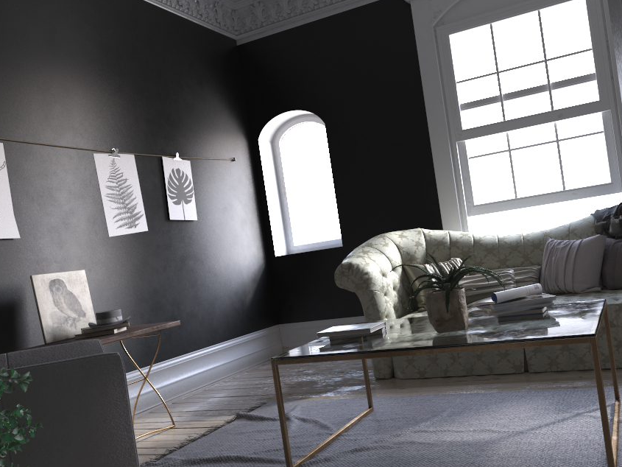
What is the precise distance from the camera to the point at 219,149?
6770 millimetres

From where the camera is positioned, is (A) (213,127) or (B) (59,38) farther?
(A) (213,127)

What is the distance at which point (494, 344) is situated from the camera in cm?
261

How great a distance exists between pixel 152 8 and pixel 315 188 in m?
2.50

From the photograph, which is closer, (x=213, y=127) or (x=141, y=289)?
(x=141, y=289)

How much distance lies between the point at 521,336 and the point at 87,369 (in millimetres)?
1654

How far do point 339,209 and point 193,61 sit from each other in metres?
2.08

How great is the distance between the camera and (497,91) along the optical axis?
19.9 feet

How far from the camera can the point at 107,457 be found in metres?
2.06

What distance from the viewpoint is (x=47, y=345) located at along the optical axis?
13.3 feet

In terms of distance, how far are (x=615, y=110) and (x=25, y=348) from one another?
4.96m

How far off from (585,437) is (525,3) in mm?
4277

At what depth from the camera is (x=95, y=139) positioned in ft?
17.1

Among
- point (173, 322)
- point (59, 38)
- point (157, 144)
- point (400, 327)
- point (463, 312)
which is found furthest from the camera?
point (157, 144)

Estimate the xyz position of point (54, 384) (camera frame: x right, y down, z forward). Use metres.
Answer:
(-0.80, 0.47, 2.04)

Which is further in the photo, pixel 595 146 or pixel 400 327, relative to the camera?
pixel 595 146

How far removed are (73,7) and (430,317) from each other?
388 cm

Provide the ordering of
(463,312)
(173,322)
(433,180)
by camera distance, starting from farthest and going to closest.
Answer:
(433,180) → (173,322) → (463,312)

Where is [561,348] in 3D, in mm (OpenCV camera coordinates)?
(1701, 777, 4353)

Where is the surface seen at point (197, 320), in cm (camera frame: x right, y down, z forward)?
(-104, 80, 601)

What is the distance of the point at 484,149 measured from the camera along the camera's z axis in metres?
6.18

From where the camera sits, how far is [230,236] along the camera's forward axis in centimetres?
669

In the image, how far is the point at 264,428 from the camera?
4000 mm
